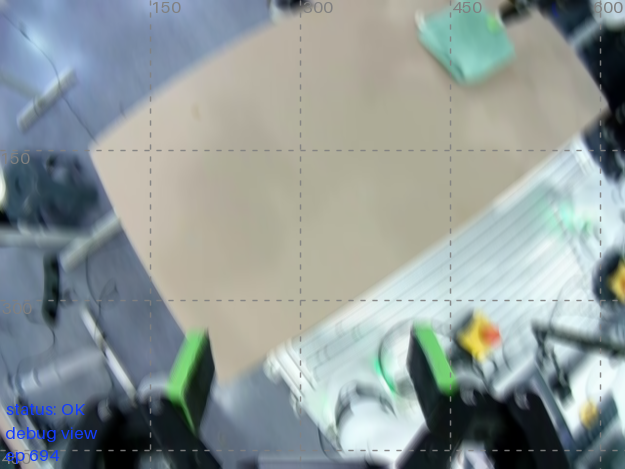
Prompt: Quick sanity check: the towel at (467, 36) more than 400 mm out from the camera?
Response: Yes.

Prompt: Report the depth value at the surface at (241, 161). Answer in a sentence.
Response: The surface at (241, 161) has a depth from the camera of 673 mm.

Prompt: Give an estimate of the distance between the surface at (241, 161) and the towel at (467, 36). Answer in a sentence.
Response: The segment joining the surface at (241, 161) and the towel at (467, 36) has a length of 557 mm.

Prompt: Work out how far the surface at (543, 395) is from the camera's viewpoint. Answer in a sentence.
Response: The range from the camera to the surface at (543, 395) is 721 mm.

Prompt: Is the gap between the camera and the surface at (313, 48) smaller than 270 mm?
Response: No.

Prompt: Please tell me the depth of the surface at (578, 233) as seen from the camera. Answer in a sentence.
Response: The surface at (578, 233) is at a depth of 761 mm.

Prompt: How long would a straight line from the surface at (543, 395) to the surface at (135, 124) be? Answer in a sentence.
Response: Going straight from the surface at (543, 395) to the surface at (135, 124) covers 1186 mm.

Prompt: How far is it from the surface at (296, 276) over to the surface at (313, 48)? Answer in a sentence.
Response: The real-world distance between the surface at (296, 276) and the surface at (313, 48) is approximately 477 mm.

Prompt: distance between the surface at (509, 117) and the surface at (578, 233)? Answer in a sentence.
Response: The real-world distance between the surface at (509, 117) and the surface at (578, 233) is approximately 388 mm.

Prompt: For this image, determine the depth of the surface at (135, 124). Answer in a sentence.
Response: The surface at (135, 124) lies at roughly 680 mm from the camera.

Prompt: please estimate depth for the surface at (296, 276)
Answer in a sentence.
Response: The camera depth at the surface at (296, 276) is 663 mm.

